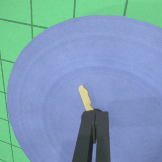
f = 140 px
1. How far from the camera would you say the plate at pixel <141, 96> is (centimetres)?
12.0 cm
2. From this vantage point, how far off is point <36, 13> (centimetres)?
14.1 cm
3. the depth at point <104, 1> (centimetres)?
11.1 cm
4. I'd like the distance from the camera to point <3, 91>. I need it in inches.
7.8 in
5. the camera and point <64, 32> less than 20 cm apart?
yes
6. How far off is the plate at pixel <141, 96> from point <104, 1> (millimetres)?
84 mm
